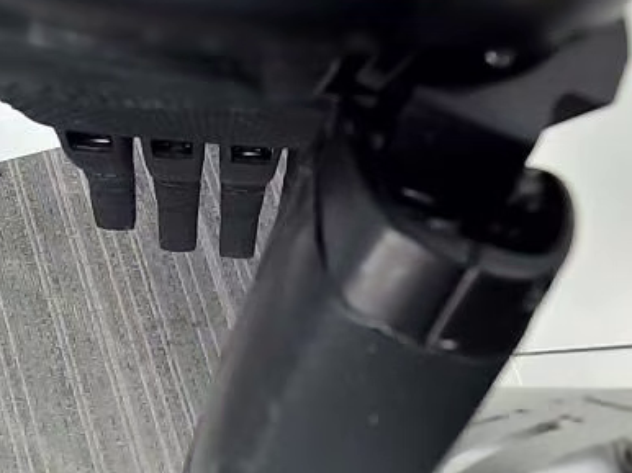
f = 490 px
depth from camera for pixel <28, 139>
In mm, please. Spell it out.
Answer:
Six hundred eight millimetres
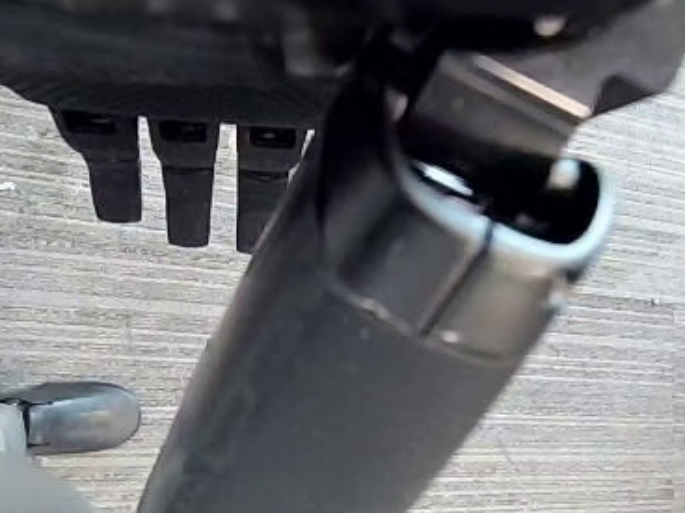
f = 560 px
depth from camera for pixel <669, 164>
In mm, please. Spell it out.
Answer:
Nine hundred eighty millimetres
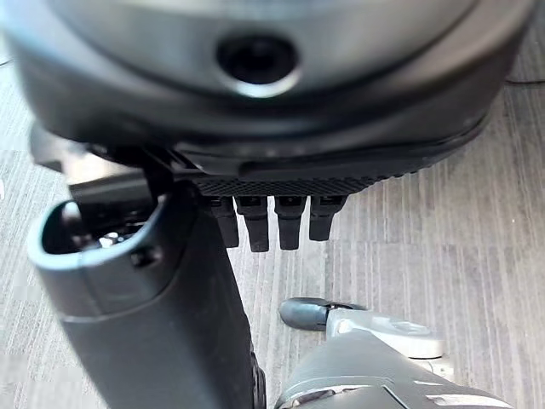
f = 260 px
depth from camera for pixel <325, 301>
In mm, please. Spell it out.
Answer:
Five hundred thirty-nine millimetres
